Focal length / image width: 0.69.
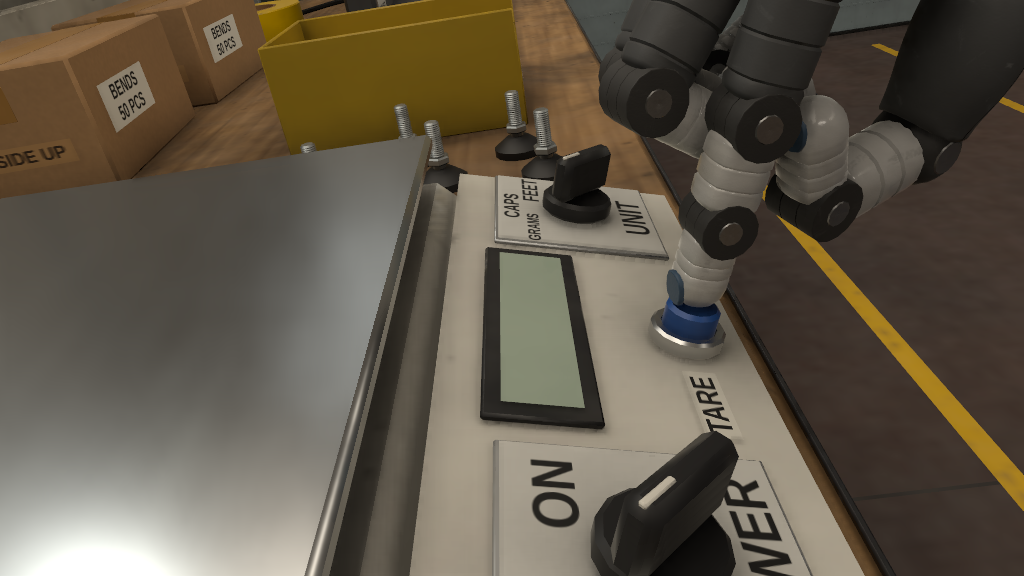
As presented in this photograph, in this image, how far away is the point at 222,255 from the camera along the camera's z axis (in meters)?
0.273

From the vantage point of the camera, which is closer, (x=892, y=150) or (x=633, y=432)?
(x=633, y=432)

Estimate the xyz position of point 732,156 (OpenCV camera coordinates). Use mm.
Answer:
(69, -41, 225)

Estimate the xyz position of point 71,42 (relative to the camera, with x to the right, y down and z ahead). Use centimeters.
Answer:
(-41.6, -23.2, 67.5)

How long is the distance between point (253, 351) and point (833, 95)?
360.8 centimetres

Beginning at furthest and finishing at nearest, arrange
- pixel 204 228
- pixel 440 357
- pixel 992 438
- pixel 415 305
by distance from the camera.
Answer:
pixel 992 438
pixel 204 228
pixel 415 305
pixel 440 357

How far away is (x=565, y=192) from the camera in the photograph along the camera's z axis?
33.4cm

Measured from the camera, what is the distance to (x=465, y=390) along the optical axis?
0.743 feet

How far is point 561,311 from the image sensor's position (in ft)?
0.880

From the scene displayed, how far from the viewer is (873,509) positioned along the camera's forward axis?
1313mm

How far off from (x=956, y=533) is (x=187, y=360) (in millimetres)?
1412

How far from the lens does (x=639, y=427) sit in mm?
221

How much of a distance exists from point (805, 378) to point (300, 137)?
137.3cm

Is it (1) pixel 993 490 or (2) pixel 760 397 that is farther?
(1) pixel 993 490

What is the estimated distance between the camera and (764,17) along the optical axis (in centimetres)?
20.8

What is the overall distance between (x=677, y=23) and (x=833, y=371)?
1.620m

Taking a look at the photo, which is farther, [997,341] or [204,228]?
[997,341]

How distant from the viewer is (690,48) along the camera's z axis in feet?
0.736

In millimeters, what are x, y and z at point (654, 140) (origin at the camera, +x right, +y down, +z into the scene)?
(629, -651, 3157)

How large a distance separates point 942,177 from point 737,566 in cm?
270.1

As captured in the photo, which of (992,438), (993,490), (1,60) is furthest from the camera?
(992,438)

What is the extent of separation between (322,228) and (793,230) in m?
2.214

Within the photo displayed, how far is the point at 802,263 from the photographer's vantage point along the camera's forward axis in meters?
2.088
